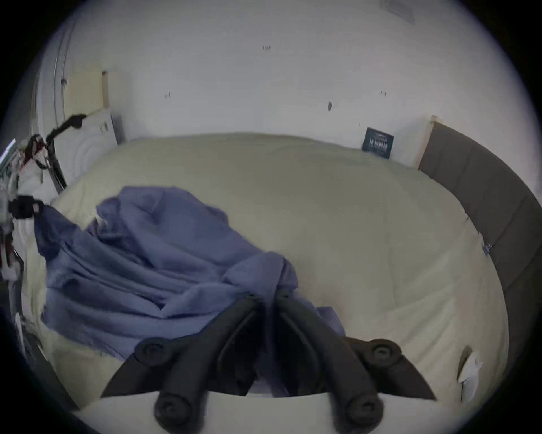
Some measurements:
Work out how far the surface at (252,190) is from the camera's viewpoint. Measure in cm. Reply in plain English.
From the look of it, the surface at (252,190) is 33.0 cm from the camera.
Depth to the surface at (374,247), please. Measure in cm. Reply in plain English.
Looking through the camera, the surface at (374,247) is about 22.9 cm away.
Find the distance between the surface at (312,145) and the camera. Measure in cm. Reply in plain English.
The surface at (312,145) has a depth from the camera of 61.9 cm.
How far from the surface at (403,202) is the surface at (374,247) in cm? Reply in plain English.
The distance from the surface at (374,247) to the surface at (403,202) is 22.5 cm.
